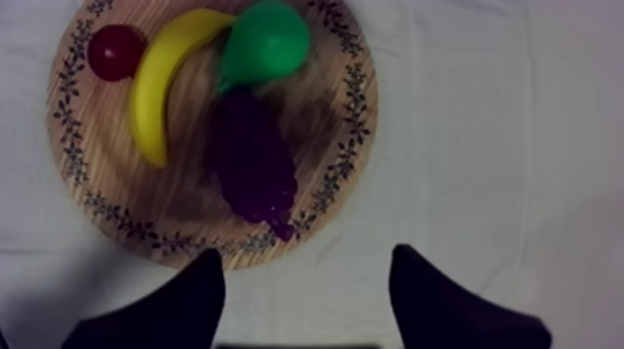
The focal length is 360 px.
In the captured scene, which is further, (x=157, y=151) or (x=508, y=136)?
(x=508, y=136)

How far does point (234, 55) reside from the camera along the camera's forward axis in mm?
262

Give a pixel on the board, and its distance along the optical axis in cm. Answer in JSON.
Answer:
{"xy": [342, 158], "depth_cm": 33.2}

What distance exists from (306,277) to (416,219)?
0.131 metres

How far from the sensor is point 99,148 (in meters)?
0.268

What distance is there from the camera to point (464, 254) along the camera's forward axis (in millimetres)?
411

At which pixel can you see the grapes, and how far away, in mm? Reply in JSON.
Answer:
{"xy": [253, 164], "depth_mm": 270}

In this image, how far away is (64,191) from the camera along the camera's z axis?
10.46 inches

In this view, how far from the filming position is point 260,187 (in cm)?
27.3

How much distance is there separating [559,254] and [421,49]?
338 mm

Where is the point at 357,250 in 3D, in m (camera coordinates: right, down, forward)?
(0.036, 0.076, 0.364)

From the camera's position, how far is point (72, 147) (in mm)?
257

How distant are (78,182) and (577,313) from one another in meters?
0.605

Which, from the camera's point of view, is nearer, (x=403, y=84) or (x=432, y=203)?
(x=403, y=84)

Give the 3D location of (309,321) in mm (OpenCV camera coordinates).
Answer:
(-14, 156, 363)

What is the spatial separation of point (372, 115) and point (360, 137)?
2.4 cm

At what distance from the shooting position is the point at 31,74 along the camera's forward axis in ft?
0.780

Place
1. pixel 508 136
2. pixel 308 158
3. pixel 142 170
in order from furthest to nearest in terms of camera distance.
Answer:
pixel 508 136 → pixel 308 158 → pixel 142 170

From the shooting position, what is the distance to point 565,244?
409 millimetres
